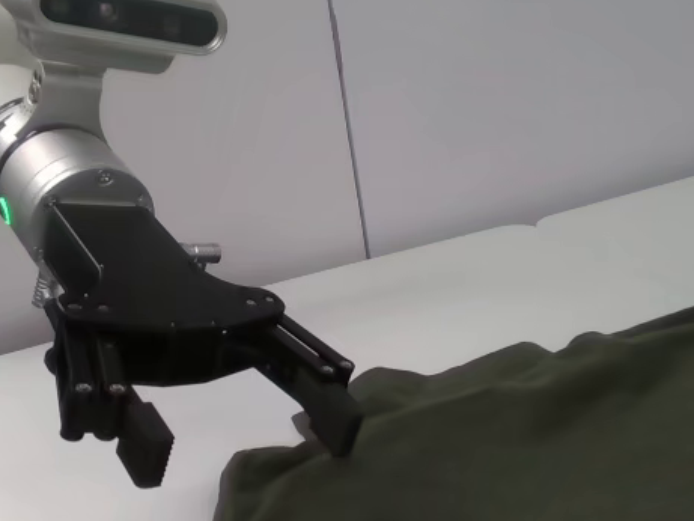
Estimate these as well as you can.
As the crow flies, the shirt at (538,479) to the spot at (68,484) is 28.6 centimeters.
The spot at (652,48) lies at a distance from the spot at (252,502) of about 64.4 centimeters.
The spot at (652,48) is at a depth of 91.8 centimeters.
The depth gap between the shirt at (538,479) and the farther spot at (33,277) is 32.9 centimeters.
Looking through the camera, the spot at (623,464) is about 48.6 centimeters away.
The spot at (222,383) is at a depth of 67.2 centimeters.
